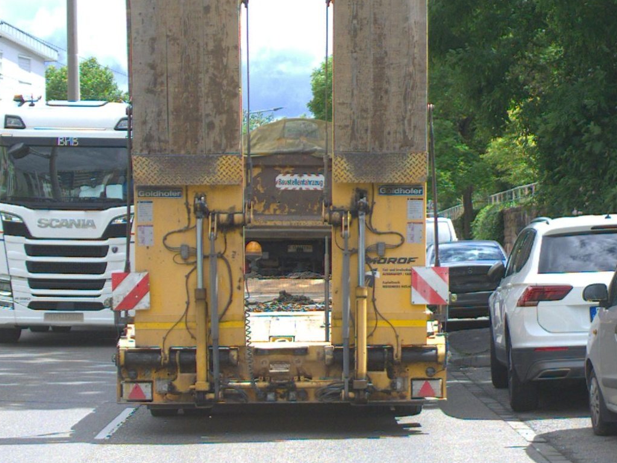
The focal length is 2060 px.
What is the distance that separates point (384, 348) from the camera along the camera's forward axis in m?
15.3

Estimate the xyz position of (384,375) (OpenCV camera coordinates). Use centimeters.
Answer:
(57, 107, 1538)

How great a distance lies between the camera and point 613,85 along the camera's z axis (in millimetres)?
26121

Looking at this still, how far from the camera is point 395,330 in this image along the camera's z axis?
1535 cm

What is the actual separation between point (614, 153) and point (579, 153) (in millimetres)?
651

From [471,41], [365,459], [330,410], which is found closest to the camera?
[365,459]

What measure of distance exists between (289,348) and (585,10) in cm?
1098

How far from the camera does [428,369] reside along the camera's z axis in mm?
15478

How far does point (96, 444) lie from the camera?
51.0ft

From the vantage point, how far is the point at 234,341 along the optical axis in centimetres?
1538

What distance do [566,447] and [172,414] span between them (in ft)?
11.5

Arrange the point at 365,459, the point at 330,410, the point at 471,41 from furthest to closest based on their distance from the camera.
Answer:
the point at 471,41 > the point at 330,410 > the point at 365,459

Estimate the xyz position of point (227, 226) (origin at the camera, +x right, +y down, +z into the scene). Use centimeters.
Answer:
(-60, -4, 1535)

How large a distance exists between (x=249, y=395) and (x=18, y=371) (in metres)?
9.11

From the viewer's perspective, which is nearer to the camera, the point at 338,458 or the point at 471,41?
the point at 338,458

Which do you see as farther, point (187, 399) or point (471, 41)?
point (471, 41)

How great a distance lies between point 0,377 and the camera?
75.3ft

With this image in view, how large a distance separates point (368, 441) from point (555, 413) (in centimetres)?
261

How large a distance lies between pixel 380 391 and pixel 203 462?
1.69m

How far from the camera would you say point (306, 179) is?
2648 cm

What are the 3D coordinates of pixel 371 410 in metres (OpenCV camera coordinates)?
(0.47, 1.34, 15.48)

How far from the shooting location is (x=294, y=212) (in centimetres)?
2660
